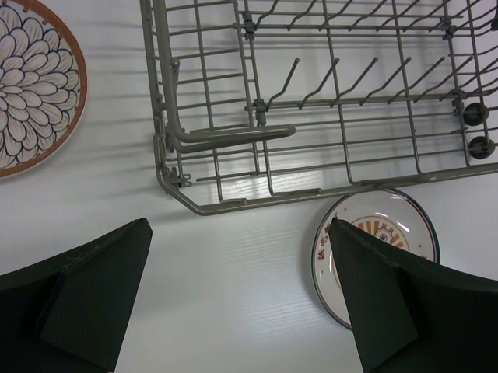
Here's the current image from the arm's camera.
Prompt: In a selfie-style mirrored version of this photo, is the rack at (372, 89) on the left side?
Response: yes

Prompt: Want the plate at (387, 214) closer to the image centre? Push it from which side, right or left?
Response: right

